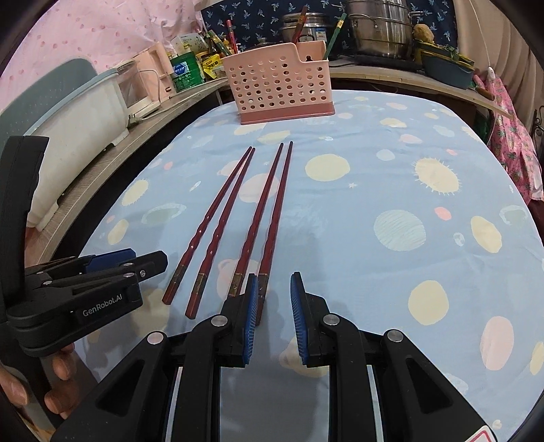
what depth is the spot at pixel column 322, row 151 at
Give it in cm. Leave out the unit.

25.5

what depth is the spot at pixel column 431, row 343 at
Give it in cm. Leave out the unit.

9.7

what depth is the spot at pixel column 224, row 180 at
Give it in cm. Leave out the unit.

26.1

what depth is the spot at pixel column 412, row 335 at
Give it in cm. Leave out the unit.

10.5

what depth is the spot at pixel column 201, row 189 at
Give it in cm. Leave out the unit.

26.1

what depth is the spot at pixel column 130, row 103 at
Give it in cm. Leave out the unit.

55.1

Find the depth of the spot at pixel column 216, row 292. Give it in cm. Leave out the unit.

16.2

